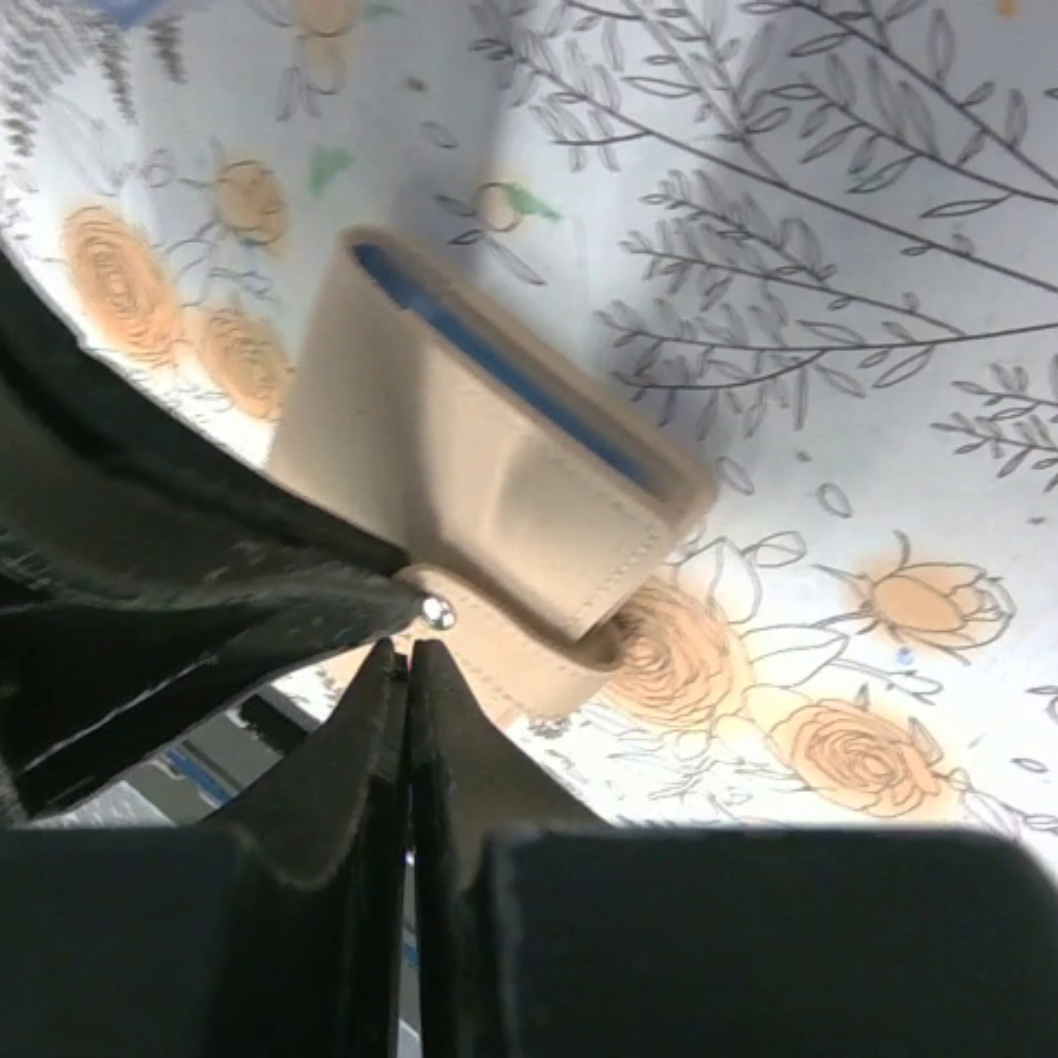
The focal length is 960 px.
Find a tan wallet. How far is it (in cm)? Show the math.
Location: (457, 441)
Endpoints: (302, 360), (618, 607)
Apparent size = sqrt((618 - 302)^2 + (607 - 360)^2) = 401 px
True size: about 7.5 cm
Depth = focal length * true size / apparent size = 960 * 7.5 / 401 = 18.0 cm
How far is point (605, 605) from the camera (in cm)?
16.9
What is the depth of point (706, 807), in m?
0.202
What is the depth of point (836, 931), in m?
0.032
